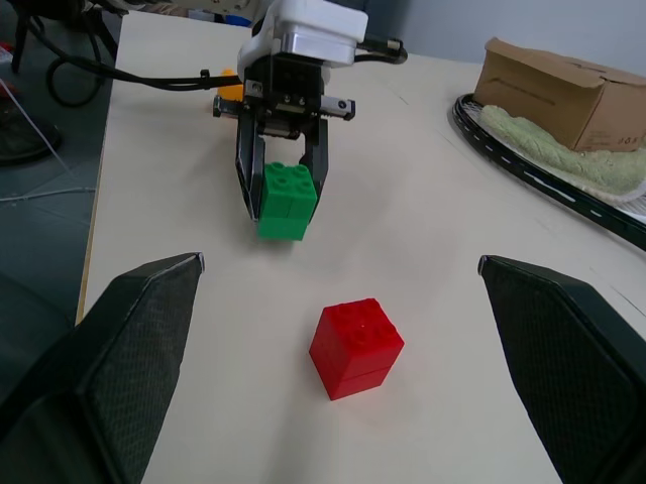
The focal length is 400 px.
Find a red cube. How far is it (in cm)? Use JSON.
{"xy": [355, 348], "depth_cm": 17.1}
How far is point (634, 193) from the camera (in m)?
0.448
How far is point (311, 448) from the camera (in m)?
0.172
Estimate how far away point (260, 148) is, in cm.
24.8
